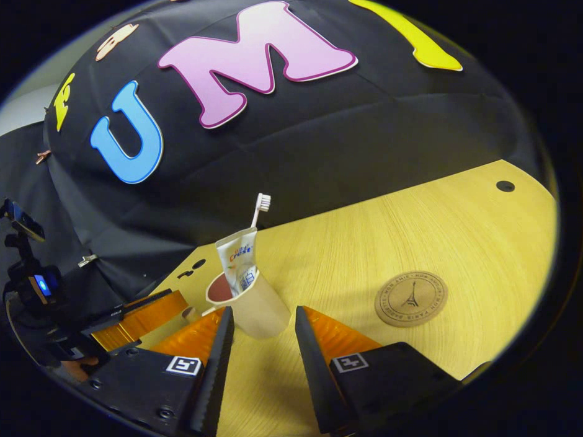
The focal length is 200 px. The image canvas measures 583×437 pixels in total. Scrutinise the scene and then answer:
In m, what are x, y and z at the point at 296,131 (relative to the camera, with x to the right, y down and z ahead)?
(0.015, -0.202, 0.374)

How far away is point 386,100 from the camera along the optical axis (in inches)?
11.79

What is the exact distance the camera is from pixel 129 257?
654mm

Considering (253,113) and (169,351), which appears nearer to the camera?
(169,351)

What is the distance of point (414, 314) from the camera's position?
157 mm

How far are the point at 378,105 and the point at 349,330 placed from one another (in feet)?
1.370

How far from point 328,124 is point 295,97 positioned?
0.090m

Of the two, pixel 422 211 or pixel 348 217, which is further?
pixel 348 217

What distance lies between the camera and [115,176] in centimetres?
45.6

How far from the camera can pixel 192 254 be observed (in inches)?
26.40

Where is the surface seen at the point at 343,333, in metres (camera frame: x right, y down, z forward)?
(0.036, 0.081, 0.103)

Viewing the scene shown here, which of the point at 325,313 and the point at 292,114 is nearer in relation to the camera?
the point at 325,313

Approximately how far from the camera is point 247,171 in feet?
1.466

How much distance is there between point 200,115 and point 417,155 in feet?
1.620

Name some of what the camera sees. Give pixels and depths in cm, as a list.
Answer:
- cup [256,307]: 18.5 cm
- coaster [411,299]: 17.7 cm

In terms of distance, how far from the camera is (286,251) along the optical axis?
0.401 m

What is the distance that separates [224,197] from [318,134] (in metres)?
0.301

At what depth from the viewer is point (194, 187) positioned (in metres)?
0.487
